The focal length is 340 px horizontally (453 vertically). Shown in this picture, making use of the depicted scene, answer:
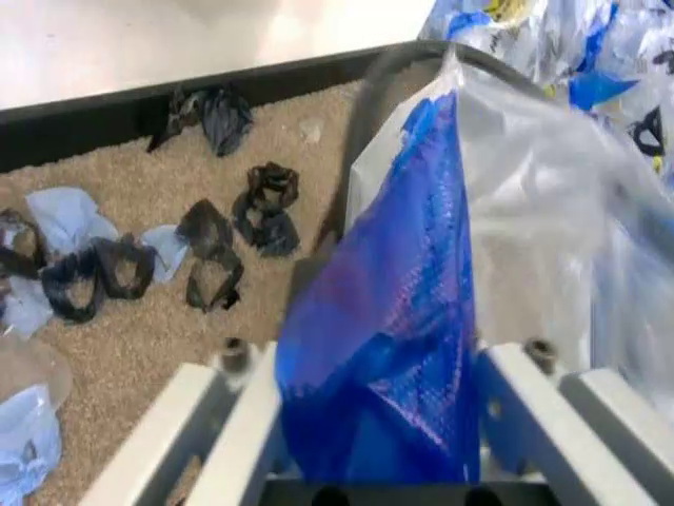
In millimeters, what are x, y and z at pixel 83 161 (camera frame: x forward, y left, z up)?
(354, 259, 72)

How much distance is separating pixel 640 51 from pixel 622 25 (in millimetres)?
65

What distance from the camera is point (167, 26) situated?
342mm

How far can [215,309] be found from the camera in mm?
357

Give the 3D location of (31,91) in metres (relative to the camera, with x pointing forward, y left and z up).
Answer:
(0.296, 0.261, 0.106)

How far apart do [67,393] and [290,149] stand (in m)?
0.34

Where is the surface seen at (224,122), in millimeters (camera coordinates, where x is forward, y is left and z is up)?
(439, 139, 127)

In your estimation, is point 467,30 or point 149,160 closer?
point 149,160

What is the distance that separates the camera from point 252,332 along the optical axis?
0.37 meters

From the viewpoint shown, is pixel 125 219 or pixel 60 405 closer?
pixel 60 405

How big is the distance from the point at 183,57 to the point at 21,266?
0.22 m

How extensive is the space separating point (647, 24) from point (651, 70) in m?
0.10

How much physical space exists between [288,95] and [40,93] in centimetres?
30.9

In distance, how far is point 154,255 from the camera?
1.141 ft

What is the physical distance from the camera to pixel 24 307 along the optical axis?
28.5 cm

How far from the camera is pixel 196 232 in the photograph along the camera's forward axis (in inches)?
14.94

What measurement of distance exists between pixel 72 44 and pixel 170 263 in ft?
0.54

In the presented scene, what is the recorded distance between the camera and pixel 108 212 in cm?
34.7

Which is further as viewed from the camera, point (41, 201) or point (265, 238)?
point (265, 238)

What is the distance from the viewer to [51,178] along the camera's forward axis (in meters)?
0.33

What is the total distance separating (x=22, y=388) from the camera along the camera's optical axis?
0.27 metres

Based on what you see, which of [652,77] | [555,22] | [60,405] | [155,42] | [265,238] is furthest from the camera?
[555,22]

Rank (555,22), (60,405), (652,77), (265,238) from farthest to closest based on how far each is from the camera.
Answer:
(555,22) > (652,77) > (265,238) > (60,405)
